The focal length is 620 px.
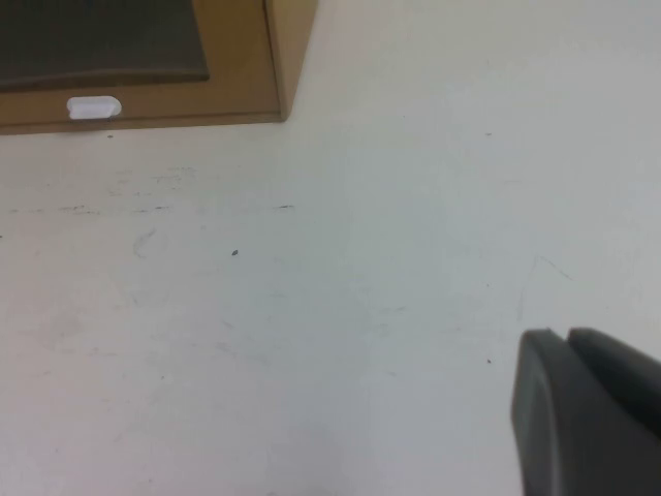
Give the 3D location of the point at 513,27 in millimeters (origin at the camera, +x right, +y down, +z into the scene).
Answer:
(160, -191, 527)

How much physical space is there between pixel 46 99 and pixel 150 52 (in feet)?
0.31

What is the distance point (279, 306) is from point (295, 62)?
9.37 inches

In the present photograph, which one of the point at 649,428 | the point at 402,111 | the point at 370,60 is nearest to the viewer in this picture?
the point at 649,428

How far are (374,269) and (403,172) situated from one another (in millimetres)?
90

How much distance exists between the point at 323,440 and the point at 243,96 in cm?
27.5

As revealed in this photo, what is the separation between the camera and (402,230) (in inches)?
13.71

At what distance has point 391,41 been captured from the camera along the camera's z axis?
0.54 metres

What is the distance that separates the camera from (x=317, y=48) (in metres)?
0.55

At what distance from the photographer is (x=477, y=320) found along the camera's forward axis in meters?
0.29

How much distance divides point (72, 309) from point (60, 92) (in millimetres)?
201

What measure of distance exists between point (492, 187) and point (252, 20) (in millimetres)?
189

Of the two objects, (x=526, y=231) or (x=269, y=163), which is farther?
(x=269, y=163)

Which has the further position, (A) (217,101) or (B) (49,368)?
(A) (217,101)

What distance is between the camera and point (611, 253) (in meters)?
0.32

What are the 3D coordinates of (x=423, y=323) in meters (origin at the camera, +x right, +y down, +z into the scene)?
(0.048, 0.033, 0.296)

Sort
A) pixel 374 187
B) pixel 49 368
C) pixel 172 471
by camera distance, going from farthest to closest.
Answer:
pixel 374 187, pixel 49 368, pixel 172 471

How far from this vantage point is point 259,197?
0.39 meters

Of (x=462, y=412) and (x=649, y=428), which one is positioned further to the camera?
(x=462, y=412)

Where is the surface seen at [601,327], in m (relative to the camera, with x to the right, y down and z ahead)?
(0.125, 0.032, 0.282)

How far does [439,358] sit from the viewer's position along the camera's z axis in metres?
0.28

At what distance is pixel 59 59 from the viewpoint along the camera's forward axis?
0.44 m

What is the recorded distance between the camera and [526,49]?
495mm
